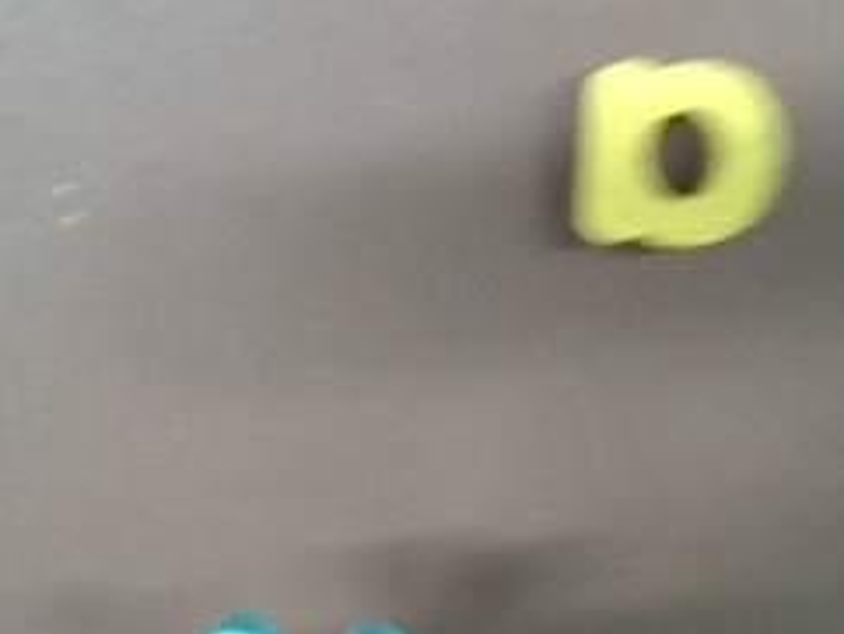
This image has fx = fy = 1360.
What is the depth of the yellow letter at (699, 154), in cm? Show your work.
Real span: about 2.8 cm
Edges: (579, 154), (786, 154)
Apparent span = 786 - 579 = 207 px
Distance = focal length * real span / apparent span = 1360 * 2.8 / 207 = 18.4 cm
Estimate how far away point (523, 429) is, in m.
0.197
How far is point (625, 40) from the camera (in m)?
0.185
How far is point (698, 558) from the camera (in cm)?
20.0
